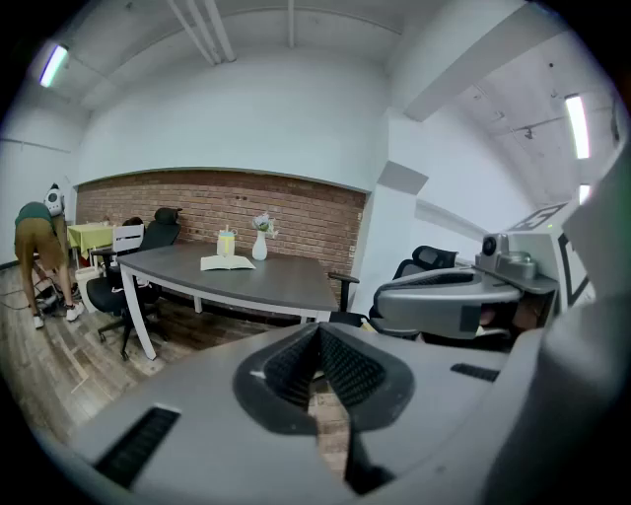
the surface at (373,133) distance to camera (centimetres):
107.5
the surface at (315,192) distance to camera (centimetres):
125.4
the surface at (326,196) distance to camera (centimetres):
126.8
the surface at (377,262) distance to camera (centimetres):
119.0
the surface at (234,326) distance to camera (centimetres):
127.4
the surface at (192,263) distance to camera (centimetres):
67.6
